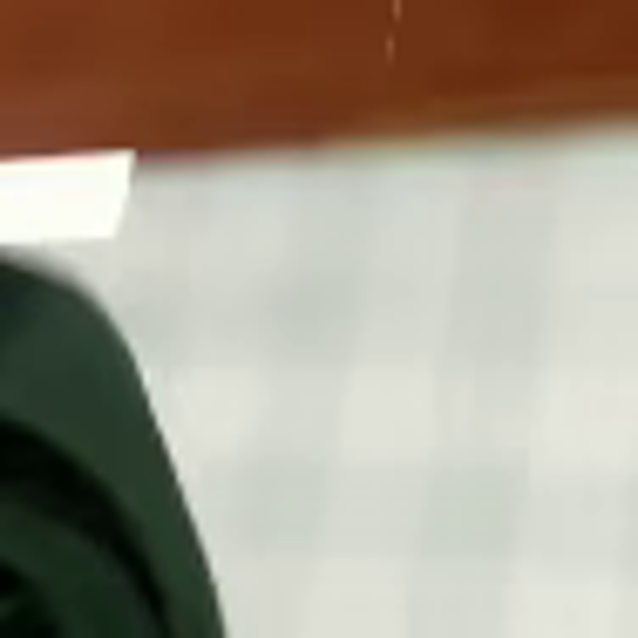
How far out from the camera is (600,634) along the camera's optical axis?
0.579 metres

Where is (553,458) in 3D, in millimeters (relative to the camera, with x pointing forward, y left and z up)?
(612, -89, -54)

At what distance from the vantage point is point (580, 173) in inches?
26.25

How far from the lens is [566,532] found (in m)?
0.599

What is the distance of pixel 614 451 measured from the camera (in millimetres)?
607

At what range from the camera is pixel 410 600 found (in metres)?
0.604

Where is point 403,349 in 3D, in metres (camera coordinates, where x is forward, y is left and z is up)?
(0.649, -0.034, -0.013)

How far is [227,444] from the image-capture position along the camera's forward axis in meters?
0.654

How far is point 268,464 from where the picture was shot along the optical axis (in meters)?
0.645

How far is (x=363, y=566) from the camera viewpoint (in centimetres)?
61.4

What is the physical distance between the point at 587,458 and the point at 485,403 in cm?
4.5

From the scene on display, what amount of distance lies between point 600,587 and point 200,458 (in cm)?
17.1

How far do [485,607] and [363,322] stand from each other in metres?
0.133

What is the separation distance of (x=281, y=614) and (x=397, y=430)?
0.285 feet

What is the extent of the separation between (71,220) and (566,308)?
24.0 cm

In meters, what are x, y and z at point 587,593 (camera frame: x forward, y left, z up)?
(0.587, -0.098, -0.102)

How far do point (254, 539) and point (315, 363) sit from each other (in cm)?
8.0

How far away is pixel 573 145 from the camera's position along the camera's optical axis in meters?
0.675
